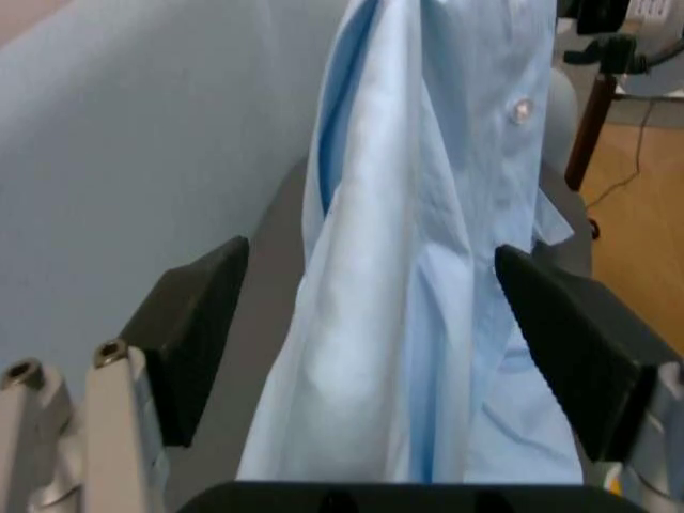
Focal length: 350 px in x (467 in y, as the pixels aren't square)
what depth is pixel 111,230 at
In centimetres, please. 47.1 centimetres
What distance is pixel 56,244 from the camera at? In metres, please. 0.412 metres
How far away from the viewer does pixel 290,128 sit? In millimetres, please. 805 millimetres
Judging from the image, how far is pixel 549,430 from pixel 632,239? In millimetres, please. 930 millimetres
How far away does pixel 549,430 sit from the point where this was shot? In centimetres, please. 35.9 centimetres
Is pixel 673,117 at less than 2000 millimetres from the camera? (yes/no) yes
